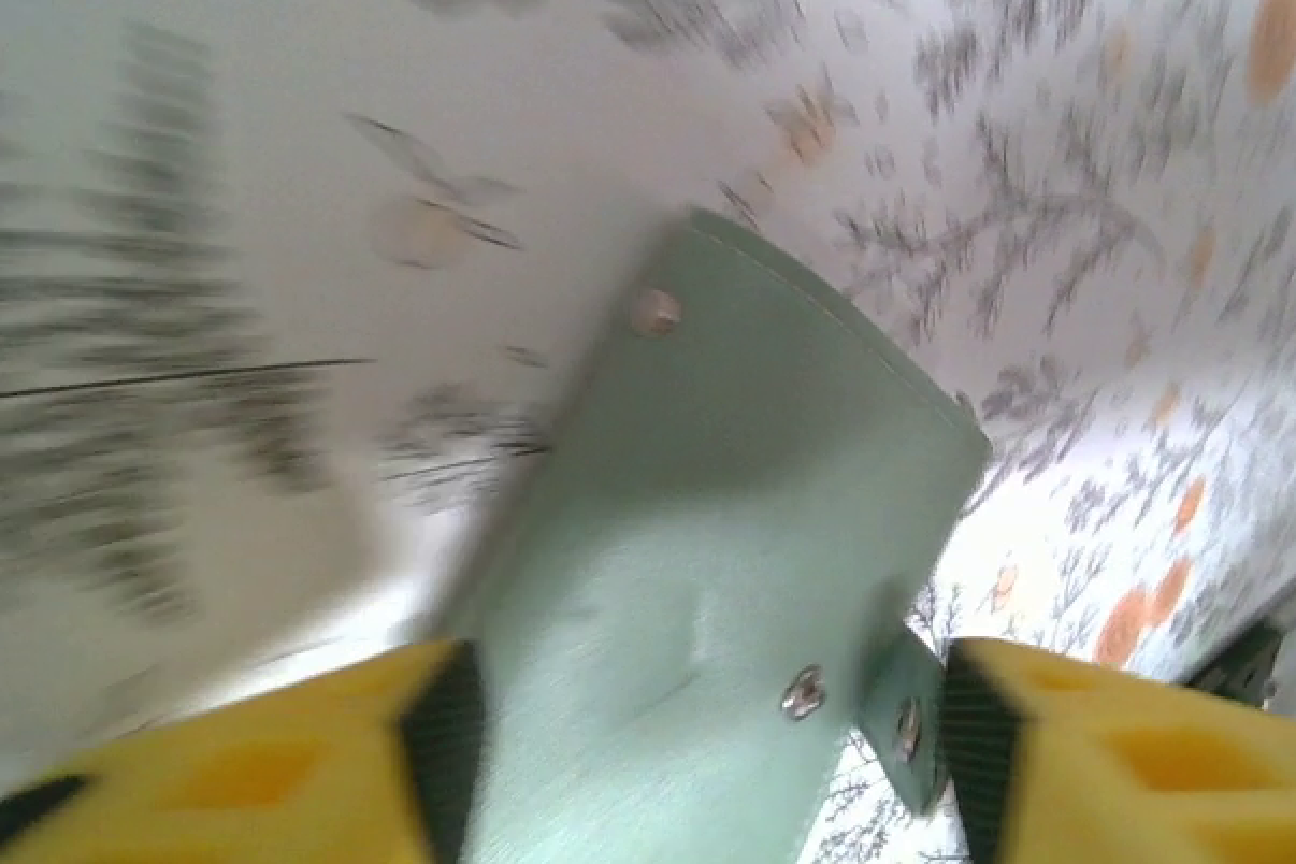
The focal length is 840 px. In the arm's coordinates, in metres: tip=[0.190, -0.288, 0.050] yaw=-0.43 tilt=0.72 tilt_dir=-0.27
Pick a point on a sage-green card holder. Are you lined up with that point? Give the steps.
Sage-green card holder: at (710, 542)
Spot straight below the gripper: (582, 578)
Gap right in the picture: about 0.020 m
Gap up in the picture: about -0.002 m
Picture right, in the arm's axes = (cos(yaw), sin(yaw)) = (cos(-0.43), sin(-0.43)) = (0.909, -0.417)
Picture up, in the arm's axes = (-sin(yaw), cos(yaw)) = (0.417, 0.909)
Move = gap right * picture right + gap up * picture up = 0.020 * (0.909, -0.417) + (-0.002) * (0.417, 0.909) = (0.017, -0.010) m
New position = tip + move = (0.190, -0.288) + (0.017, -0.010) = (0.207, -0.298) m
Distance to move = sqrt(0.017^2 + (-0.010)^2) = 0.01972 m
Lined up (within 0.02 m)? 0.01972 < 0.02, so yes
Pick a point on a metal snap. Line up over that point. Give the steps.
Metal snap: at (656, 310)
Spot straight below the gripper: (582, 578)
Gap right in the picture: about 0.019 m
Gap up in the picture: about 0.032 m
Picture right, in the arm's axes = (cos(yaw), sin(yaw)) = (cos(-0.43), sin(-0.43)) = (0.909, -0.417)
Picture up, in the arm's axes = (-sin(yaw), cos(yaw)) = (0.417, 0.909)
Move = gap right * picture right + gap up * picture up = 0.019 * (0.909, -0.417) + 0.032 * (0.417, 0.909) = (0.031, 0.021) m
New position = tip + move = (0.190, -0.288) + (0.031, 0.021) = (0.221, -0.267) m
Distance to move = sqrt(0.031^2 + 0.021^2) = 0.037 m
Lined up before moving (within 0.02 m)? 0.037 >= 0.02, so no
